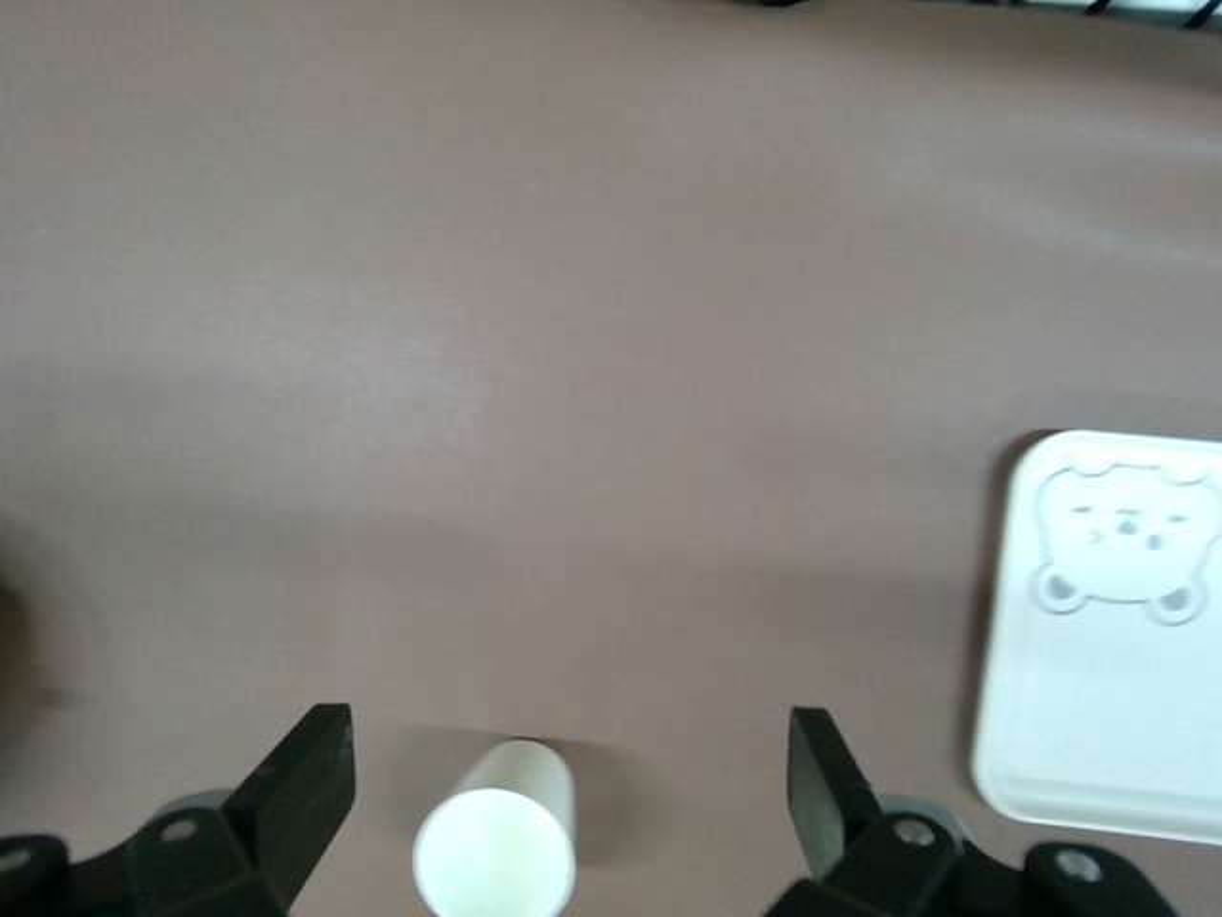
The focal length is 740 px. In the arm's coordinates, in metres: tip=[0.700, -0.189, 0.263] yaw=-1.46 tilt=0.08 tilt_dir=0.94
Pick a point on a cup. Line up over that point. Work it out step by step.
Cup: pixel (493, 854)
Where the gripper would land: (628, 558)
Error right in the image ≈ -0.064 m
Error up in the image ≈ -0.132 m
Image right, in the arm's axes = (cos(yaw), sin(yaw)) = (cos(-1.46), sin(-1.46)) = (0.111, -0.994)
Image up, in the arm's axes = (-sin(yaw), cos(yaw)) = (0.994, 0.111)
Move = error right * image right + error up * image up = -0.064 * (0.111, -0.994) + (-0.132) * (0.994, 0.111) = (-0.138, 0.049) m
Goal = tip + move = (0.700, -0.189) + (-0.138, 0.049) = (0.562, -0.140) m
Distance to move = sqrt((-0.138)^2 + 0.049^2) = 0.146 m
Already lined up (within 0.02 m)? 0.146 >= 0.02, so no
